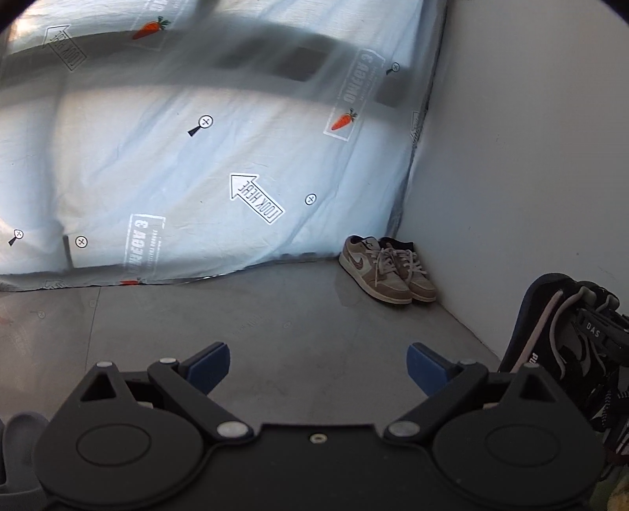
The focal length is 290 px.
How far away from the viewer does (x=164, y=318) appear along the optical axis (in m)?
0.491

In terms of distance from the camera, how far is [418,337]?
60.2 cm

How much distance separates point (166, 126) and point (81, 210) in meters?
0.252

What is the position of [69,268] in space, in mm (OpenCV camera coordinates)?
(-578, -9, 491)

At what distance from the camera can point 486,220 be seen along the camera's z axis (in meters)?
0.601

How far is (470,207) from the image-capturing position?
0.638 meters

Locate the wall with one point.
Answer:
(511, 177)

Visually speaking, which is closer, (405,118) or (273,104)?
(273,104)

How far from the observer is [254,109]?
52.3 centimetres

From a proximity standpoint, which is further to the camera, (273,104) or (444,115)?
(444,115)

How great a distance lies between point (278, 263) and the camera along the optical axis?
0.757m

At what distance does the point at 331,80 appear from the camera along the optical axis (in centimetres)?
53.7

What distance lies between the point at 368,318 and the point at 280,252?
276 mm

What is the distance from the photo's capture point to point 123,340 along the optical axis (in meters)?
0.413

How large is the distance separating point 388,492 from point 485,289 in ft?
2.258

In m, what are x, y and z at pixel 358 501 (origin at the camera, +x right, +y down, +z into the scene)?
(0.007, 0.039, 0.039)

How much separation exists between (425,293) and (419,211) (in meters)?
0.241
